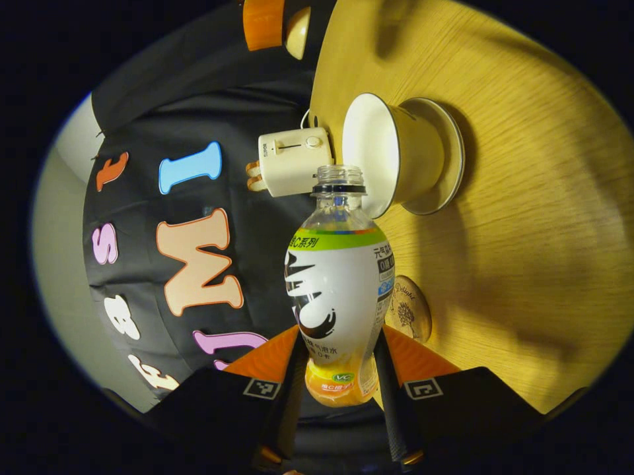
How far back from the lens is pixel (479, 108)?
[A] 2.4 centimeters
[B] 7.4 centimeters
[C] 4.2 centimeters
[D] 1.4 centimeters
B
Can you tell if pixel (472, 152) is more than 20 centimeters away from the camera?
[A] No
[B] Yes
A
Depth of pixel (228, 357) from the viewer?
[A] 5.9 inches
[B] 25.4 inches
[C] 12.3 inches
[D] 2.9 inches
B
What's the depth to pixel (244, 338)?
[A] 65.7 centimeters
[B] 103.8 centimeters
A
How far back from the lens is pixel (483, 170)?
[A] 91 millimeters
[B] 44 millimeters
A
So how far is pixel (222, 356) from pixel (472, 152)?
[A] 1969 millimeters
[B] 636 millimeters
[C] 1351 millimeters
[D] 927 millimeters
D
